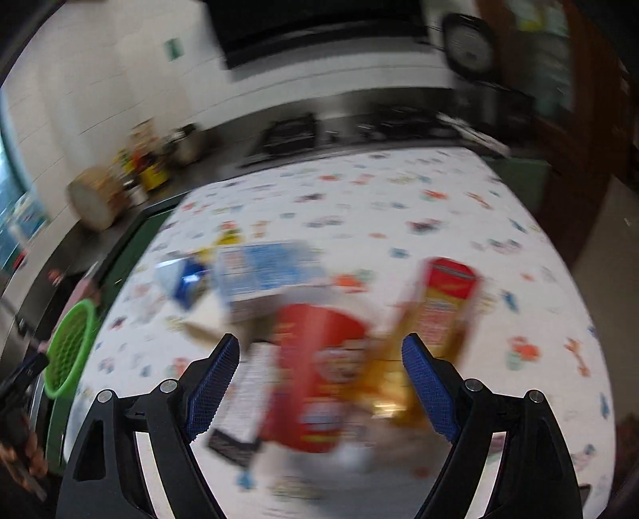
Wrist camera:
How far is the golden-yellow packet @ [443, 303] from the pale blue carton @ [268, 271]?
6.0 inches
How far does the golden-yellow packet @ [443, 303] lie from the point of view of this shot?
6.5 inches
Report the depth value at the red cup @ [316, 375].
6.0 inches
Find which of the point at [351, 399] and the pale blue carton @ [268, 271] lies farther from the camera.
the pale blue carton @ [268, 271]
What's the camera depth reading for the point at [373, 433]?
6.7 inches
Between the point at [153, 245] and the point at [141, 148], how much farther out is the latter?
10.5 inches
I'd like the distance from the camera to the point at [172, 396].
2.5 inches
